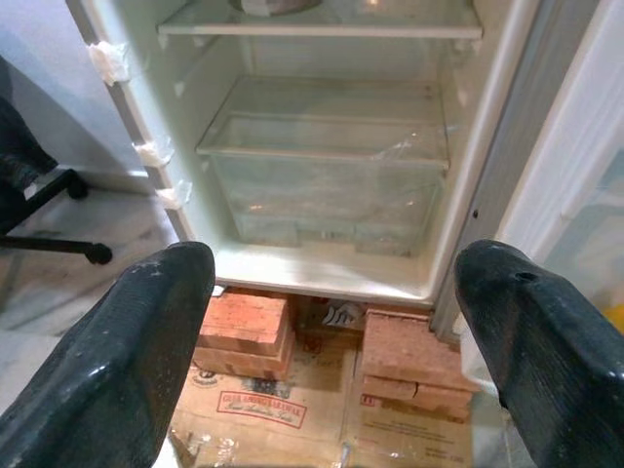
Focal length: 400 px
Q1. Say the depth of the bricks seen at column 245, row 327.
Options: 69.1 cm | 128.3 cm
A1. 69.1 cm

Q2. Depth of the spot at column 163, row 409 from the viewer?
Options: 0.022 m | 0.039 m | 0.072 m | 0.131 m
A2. 0.072 m

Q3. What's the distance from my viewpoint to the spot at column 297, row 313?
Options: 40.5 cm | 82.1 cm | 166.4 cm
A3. 82.1 cm

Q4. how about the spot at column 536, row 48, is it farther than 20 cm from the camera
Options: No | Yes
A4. Yes

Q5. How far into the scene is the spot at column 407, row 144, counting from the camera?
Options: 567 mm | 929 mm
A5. 567 mm

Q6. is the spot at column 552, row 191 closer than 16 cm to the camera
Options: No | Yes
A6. No

